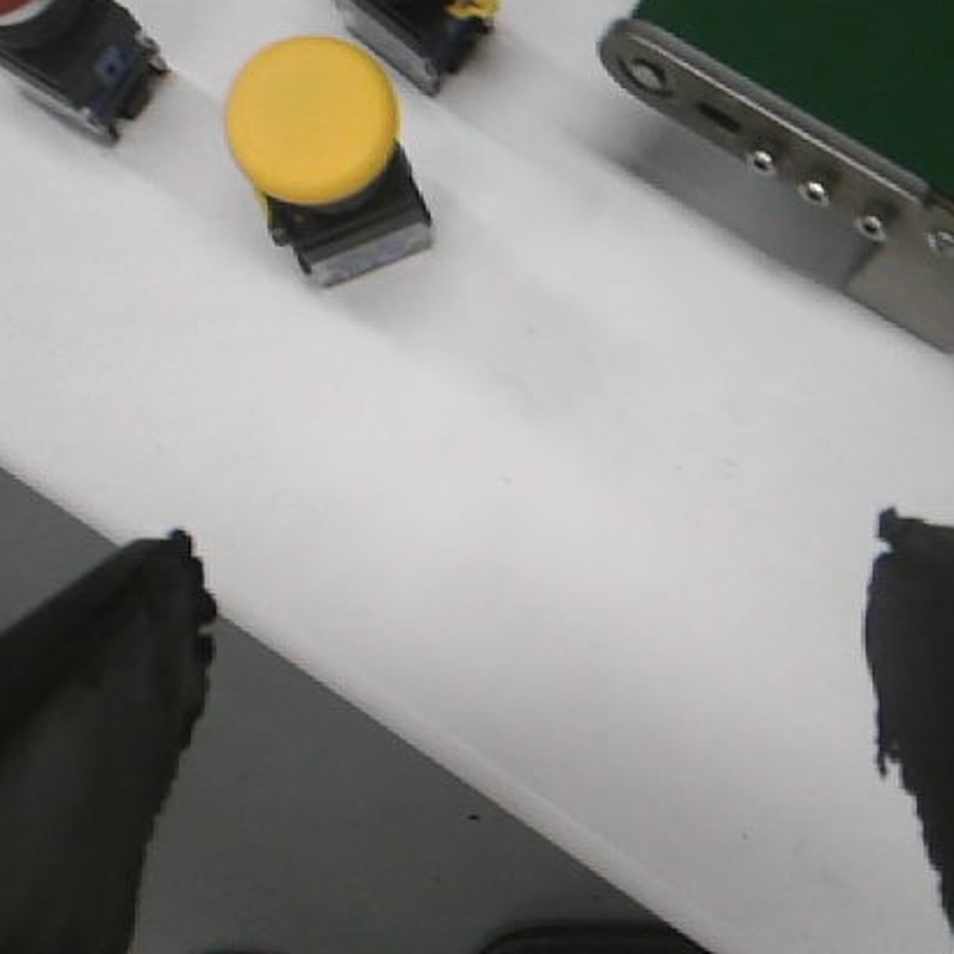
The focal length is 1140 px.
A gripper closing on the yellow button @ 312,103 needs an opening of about 3.7 centimeters.
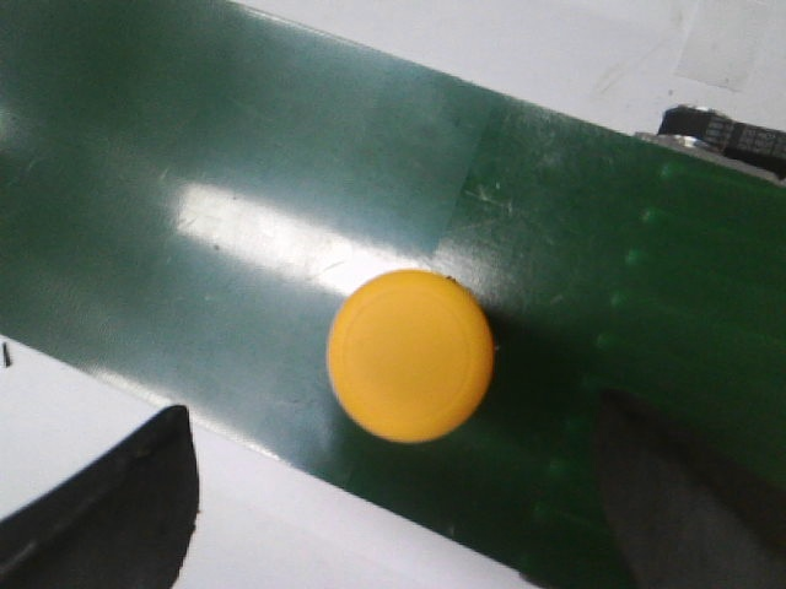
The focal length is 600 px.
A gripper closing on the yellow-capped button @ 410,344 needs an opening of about 3.9 centimeters.
